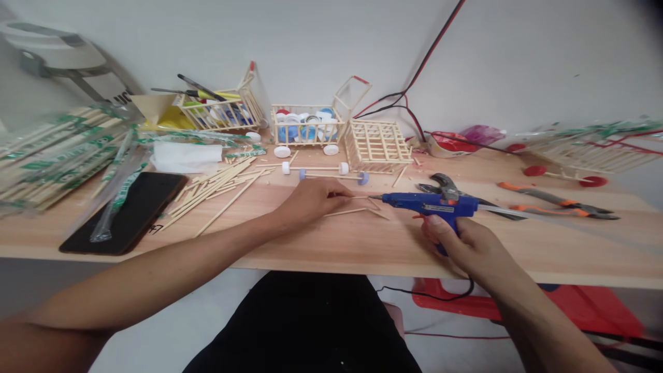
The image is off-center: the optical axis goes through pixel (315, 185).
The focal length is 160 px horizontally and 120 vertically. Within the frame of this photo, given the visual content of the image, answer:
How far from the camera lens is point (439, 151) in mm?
378

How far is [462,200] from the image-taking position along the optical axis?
0.620 ft

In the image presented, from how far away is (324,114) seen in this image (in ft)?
1.07

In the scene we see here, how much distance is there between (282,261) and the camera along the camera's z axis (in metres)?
0.21

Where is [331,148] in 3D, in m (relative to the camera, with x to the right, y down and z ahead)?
(0.035, -0.106, 0.350)

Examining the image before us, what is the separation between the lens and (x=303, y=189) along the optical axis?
21.9cm

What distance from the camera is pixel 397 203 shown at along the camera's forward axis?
0.766 feet

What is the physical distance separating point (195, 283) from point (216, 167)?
0.781ft

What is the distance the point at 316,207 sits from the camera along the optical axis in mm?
209

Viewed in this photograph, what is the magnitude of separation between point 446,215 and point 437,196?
3.3 cm

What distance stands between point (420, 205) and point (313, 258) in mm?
168

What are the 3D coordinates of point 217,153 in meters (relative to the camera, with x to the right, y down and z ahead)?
(-0.186, -0.084, 0.314)

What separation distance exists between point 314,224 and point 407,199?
0.466 ft

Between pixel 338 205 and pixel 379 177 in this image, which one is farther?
pixel 379 177

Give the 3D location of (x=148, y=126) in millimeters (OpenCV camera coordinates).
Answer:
(-299, -142, 294)

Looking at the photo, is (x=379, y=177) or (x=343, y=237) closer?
(x=343, y=237)

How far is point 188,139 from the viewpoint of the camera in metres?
0.31

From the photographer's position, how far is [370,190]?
316 millimetres

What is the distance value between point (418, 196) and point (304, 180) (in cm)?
15.4

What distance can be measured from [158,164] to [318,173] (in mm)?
286
